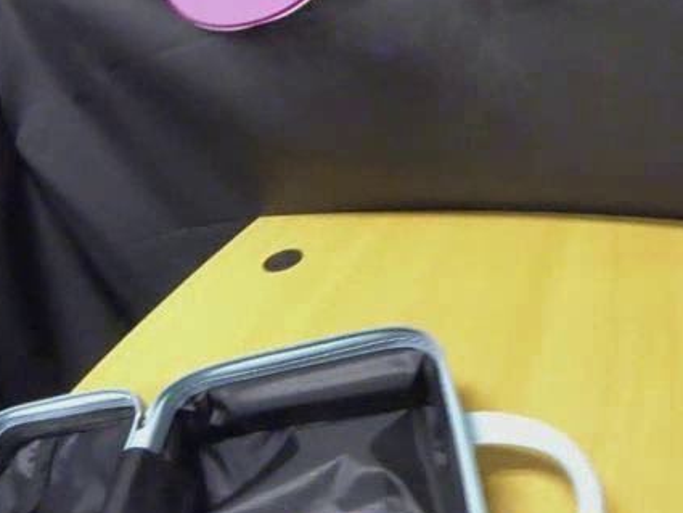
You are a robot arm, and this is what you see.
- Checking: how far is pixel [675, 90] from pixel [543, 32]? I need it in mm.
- ~156 mm
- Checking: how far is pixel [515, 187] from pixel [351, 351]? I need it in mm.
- ~368 mm
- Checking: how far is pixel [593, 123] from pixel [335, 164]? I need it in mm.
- ~341 mm
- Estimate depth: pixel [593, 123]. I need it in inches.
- Pixel [593, 123] sits about 20.4 in away.
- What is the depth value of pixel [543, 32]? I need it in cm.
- 48.0 cm from the camera.
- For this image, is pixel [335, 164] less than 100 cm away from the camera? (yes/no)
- yes
